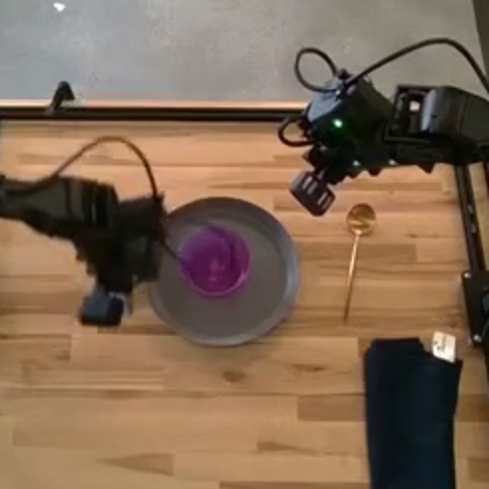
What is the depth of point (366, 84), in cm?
66.8
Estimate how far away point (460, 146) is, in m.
0.652
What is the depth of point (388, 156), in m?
0.712
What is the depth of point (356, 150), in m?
0.754
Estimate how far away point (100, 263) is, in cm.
88.0
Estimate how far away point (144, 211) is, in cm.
82.5
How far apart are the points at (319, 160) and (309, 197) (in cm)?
6.4
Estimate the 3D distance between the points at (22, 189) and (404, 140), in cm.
43.5
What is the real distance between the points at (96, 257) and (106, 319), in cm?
8.7
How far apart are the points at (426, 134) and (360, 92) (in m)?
0.081
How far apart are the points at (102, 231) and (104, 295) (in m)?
0.136
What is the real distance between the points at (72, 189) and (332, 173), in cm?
32.6
